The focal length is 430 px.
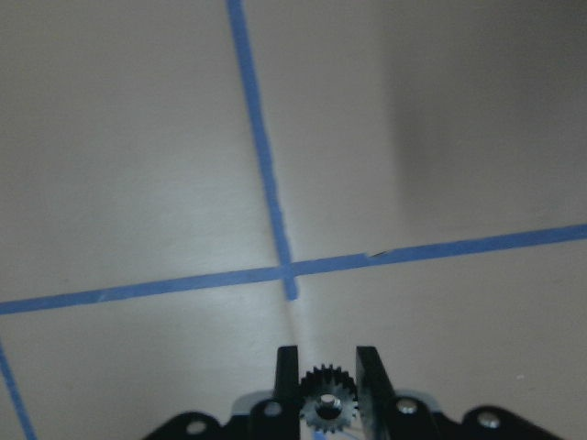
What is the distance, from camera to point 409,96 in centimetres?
25.9

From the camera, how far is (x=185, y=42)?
10.40 inches

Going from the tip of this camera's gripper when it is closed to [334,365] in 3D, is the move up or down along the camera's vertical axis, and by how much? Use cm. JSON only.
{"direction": "down", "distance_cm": 4.7}

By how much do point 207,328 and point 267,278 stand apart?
0.199 feet

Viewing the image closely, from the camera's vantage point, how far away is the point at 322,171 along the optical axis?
0.903 ft

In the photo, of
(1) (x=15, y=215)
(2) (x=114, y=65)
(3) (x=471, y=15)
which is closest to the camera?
(3) (x=471, y=15)

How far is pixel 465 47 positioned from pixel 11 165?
307 mm

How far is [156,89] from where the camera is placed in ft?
0.895

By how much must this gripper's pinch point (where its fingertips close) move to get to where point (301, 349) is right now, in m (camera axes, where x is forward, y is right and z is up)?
(0.147, -0.008, -0.036)

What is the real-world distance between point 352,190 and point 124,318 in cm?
19.2

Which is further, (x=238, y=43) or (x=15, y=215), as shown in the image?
(x=15, y=215)

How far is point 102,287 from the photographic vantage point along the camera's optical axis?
0.311m

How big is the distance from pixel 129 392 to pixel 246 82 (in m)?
0.249

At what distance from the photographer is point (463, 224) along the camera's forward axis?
274mm

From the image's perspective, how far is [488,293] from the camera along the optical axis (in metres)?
0.284

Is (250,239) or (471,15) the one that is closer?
(471,15)

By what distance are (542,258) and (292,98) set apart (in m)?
0.190

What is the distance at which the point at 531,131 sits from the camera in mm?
257

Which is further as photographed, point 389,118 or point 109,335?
point 109,335

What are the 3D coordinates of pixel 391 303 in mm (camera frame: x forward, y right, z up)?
(292, 66, -57)

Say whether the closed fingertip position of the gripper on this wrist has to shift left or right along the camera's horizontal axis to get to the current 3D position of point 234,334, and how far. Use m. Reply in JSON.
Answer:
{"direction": "left", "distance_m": 0.056}

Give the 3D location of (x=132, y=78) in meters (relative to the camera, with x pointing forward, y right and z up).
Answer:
(0.272, -0.104, 0.091)

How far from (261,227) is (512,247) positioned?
16.3 cm

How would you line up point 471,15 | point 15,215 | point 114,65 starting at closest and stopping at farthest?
point 471,15 < point 114,65 < point 15,215

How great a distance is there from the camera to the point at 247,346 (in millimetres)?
311

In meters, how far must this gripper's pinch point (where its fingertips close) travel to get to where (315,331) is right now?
0.144

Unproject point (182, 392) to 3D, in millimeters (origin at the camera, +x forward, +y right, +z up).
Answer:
(326, -86, -132)
